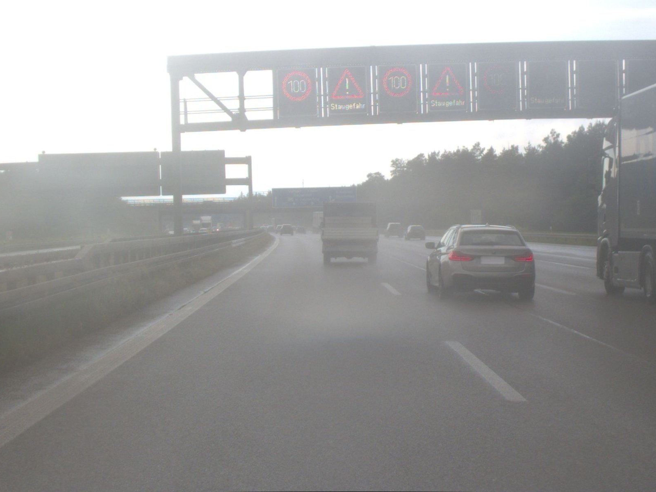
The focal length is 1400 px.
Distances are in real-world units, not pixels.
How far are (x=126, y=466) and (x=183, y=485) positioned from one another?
836 mm

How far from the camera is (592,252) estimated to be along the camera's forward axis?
25.4 m

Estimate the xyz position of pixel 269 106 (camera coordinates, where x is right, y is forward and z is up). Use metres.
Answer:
(-2.22, 53.53, 5.27)

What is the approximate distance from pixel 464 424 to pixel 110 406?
304 cm

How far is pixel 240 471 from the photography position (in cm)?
841

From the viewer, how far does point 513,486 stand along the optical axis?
792cm

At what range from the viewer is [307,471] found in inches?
331

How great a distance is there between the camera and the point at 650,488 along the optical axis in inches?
310

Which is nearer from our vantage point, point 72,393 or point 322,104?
point 72,393

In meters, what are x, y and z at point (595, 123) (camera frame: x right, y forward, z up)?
(10.18, 53.30, 4.64)

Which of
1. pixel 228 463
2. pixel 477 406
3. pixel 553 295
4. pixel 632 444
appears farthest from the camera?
pixel 553 295

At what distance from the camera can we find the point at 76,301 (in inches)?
757

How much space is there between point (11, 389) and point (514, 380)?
4.67 metres

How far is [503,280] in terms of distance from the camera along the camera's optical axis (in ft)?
83.5

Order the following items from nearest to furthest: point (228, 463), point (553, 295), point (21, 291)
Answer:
point (228, 463) < point (21, 291) < point (553, 295)

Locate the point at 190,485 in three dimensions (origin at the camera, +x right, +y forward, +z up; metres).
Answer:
(-0.77, 7.89, -1.33)

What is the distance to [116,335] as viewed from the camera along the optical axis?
18866 millimetres

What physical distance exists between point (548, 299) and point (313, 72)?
95.4ft

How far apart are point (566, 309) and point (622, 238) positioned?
70.6 inches

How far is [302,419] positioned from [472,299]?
581 inches

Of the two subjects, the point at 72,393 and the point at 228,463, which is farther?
the point at 72,393

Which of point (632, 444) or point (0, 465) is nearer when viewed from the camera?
point (0, 465)

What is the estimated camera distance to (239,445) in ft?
31.0
